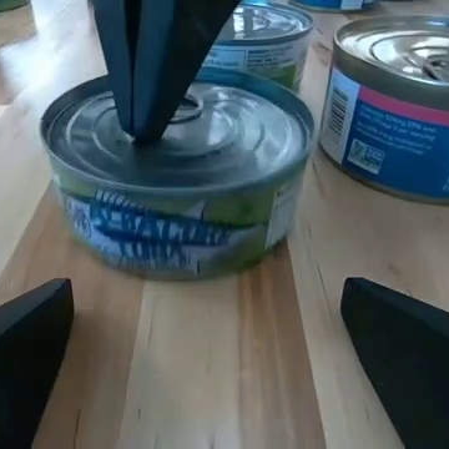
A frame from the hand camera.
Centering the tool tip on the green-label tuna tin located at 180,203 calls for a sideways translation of 9 mm left.
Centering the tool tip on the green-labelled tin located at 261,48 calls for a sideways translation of 30 mm right.
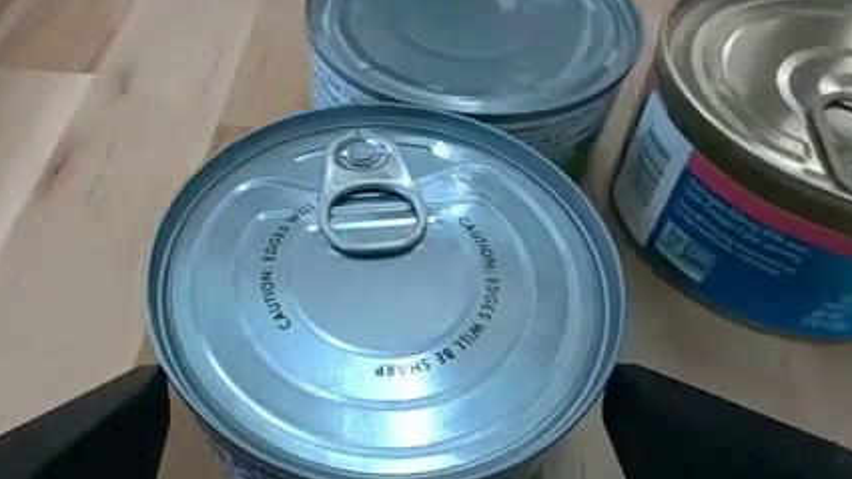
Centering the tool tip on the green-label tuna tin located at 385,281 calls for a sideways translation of 2 mm left.
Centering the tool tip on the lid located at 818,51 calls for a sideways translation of 95 mm right.
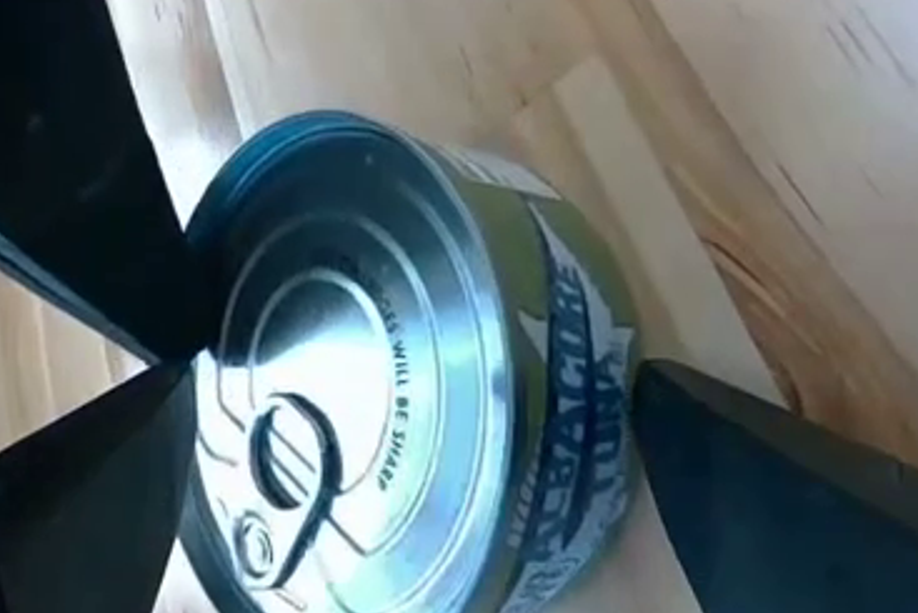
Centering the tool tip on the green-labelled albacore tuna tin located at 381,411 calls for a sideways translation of 6 mm left.
